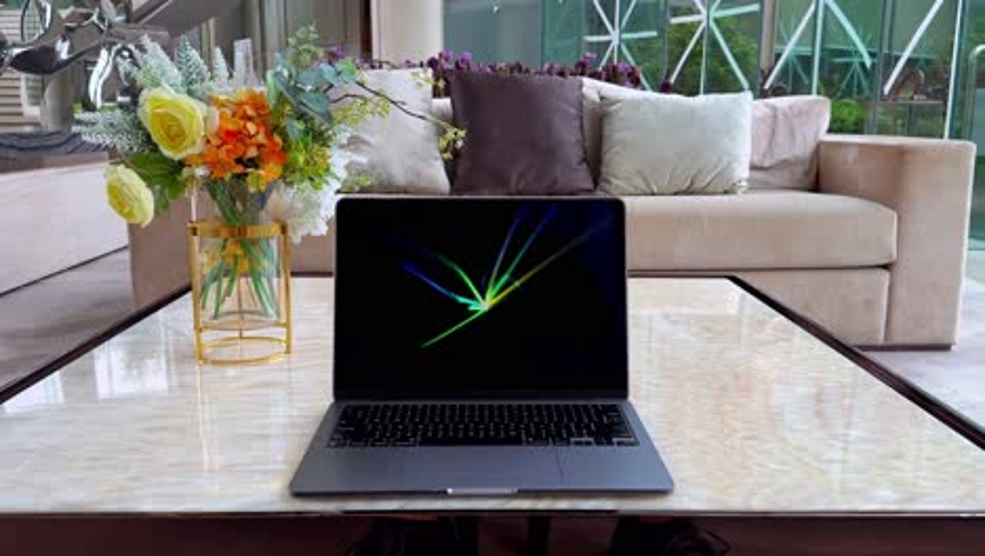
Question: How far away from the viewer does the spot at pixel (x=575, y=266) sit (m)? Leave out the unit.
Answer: 1.4

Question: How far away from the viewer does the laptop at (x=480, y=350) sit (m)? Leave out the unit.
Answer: 1.4

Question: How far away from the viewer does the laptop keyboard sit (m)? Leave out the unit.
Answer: 1.3

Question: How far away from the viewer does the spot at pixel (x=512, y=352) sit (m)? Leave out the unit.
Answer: 1.4

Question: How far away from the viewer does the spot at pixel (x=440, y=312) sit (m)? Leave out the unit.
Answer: 1.4

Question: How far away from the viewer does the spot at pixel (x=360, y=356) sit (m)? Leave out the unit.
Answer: 1.4

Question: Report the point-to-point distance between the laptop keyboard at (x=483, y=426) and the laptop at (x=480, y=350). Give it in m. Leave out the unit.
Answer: 0.1

